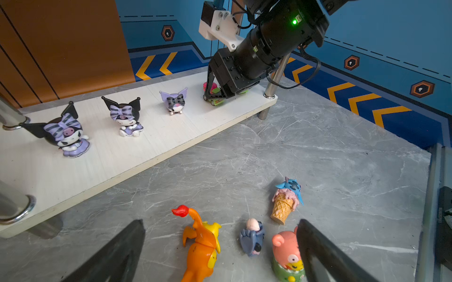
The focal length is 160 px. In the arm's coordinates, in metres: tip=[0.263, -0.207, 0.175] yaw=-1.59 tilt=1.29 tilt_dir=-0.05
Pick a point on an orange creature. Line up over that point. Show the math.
Orange creature: at (201, 256)
Spot straight below the gripper: (205, 273)
Offset right in the image ≈ -0.005 m
Offset up in the image ≈ 0.014 m
Image right, in the arm's axes = (cos(yaw), sin(yaw)) = (cos(-1.59), sin(-1.59)) = (-0.019, -1.000)
Image up, in the arm's axes = (-sin(yaw), cos(yaw)) = (1.000, -0.019)
Move = offset right × image right + offset up × image up = -0.005 × (-0.019, -1.000) + 0.014 × (1.000, -0.019) = (0.014, 0.005) m
Target = tip + move = (0.263, -0.207) + (0.014, 0.005) = (0.277, -0.202) m
Length of the move = √(0.014² + 0.005²) = 0.015 m
Lined up already (within 0.02 m)? 0.015 < 0.02, so yes
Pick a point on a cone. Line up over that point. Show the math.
Cone: at (283, 204)
Spot straight below the gripper: (205, 273)
Offset right in the image ≈ 0.121 m
Offset up in the image ≈ 0.084 m
Image right, in the arm's axes = (cos(yaw), sin(yaw)) = (cos(-1.59), sin(-1.59)) = (-0.019, -1.000)
Image up, in the arm's axes = (-sin(yaw), cos(yaw)) = (1.000, -0.019)
Move = offset right × image right + offset up × image up = 0.121 × (-0.019, -1.000) + 0.084 × (1.000, -0.019) = (0.082, -0.123) m
Target = tip + move = (0.263, -0.207) + (0.082, -0.123) = (0.345, -0.330) m
Length of the move = √(0.082² + (-0.123)²) = 0.148 m
Lined up already (within 0.02 m)? 0.148 ≥ 0.02, so no
